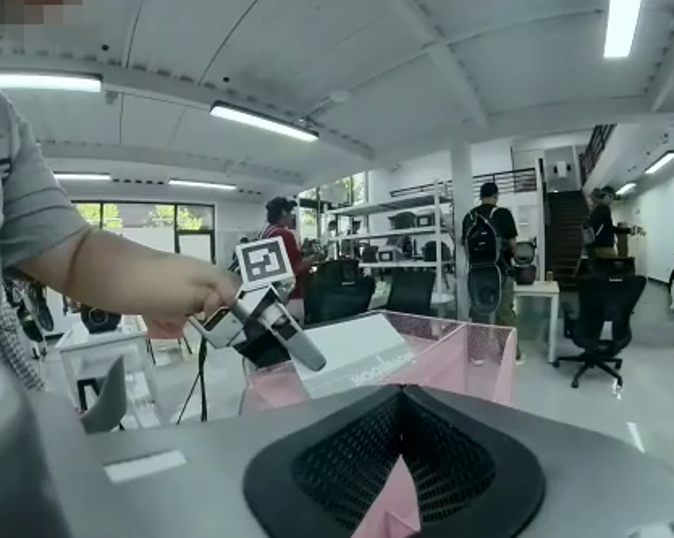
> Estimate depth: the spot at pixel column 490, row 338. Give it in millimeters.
approx. 343 mm
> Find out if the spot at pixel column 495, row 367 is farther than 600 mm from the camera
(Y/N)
N
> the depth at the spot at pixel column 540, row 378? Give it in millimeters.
approx. 1519 mm
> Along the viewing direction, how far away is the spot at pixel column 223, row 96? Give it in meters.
approx. 2.291 m
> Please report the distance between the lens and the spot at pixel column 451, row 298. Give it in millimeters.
approx. 2352 mm
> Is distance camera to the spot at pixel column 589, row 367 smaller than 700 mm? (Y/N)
N
